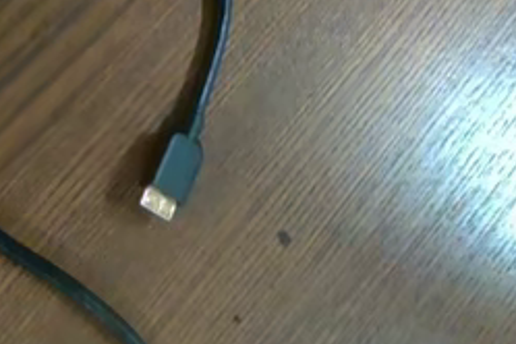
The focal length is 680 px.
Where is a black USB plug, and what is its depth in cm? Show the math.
Location: (183, 158)
Edges: (155, 214), (193, 138)
Size in the image = sqrt((193 - 155)^2 + (214 - 138)^2) = 85 px
True size ≈ 2.7 cm
Depth = focal length * true size / size in the image = 680 * 2.7 / 85 = 21.6 cm
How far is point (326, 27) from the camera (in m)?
0.235
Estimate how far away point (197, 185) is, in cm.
22.0
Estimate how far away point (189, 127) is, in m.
0.220
